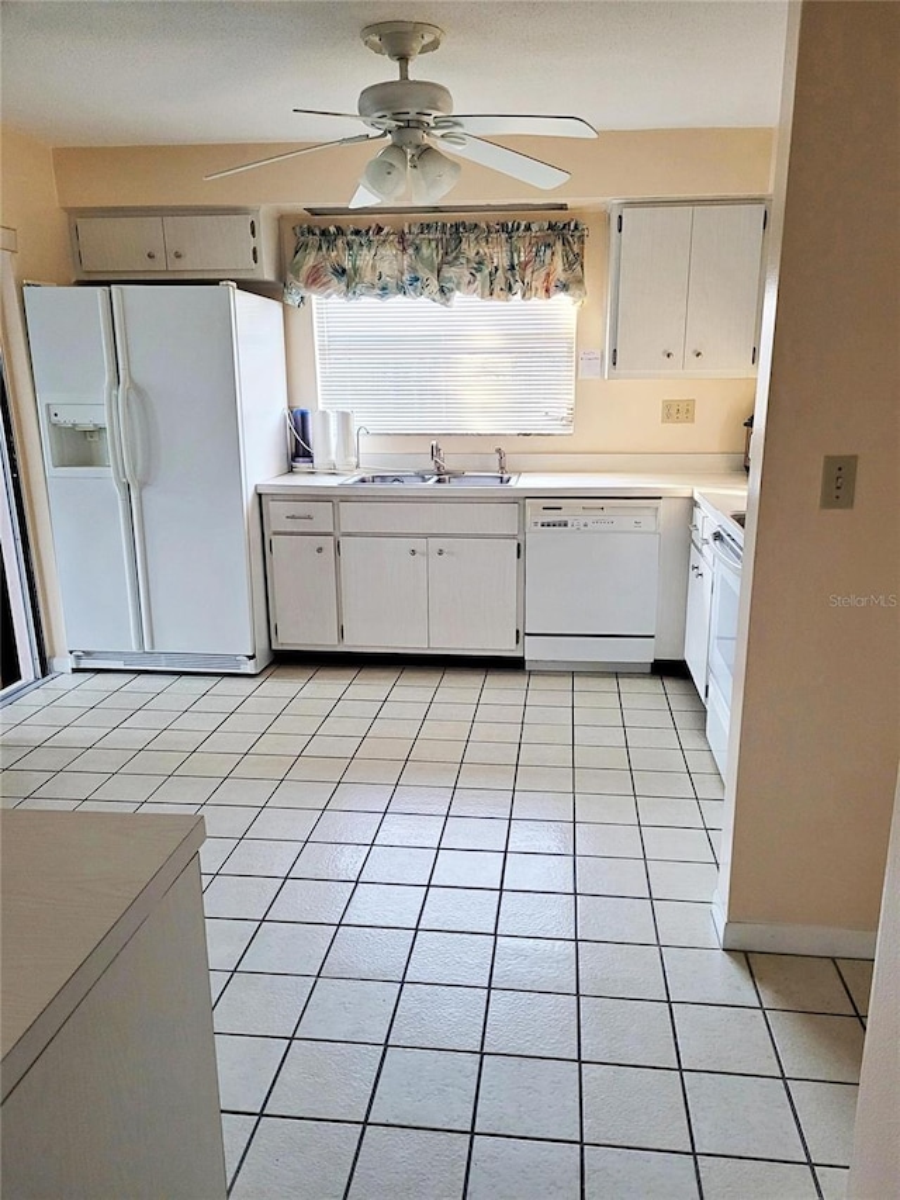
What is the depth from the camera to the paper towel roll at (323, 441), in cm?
446.1
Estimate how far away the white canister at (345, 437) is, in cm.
445.3
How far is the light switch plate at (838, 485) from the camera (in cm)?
187.2
